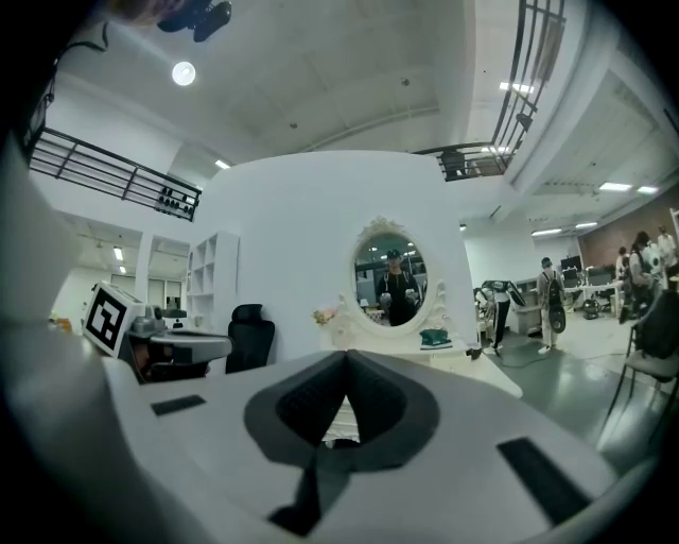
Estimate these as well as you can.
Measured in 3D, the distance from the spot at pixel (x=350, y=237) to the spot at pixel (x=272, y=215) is 35.3 inches.
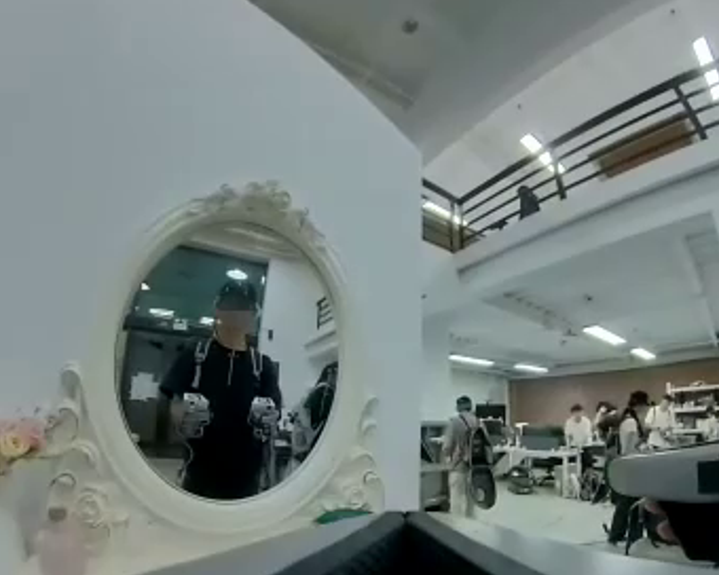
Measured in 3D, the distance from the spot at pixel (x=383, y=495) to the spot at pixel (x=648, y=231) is 98.8 inches.
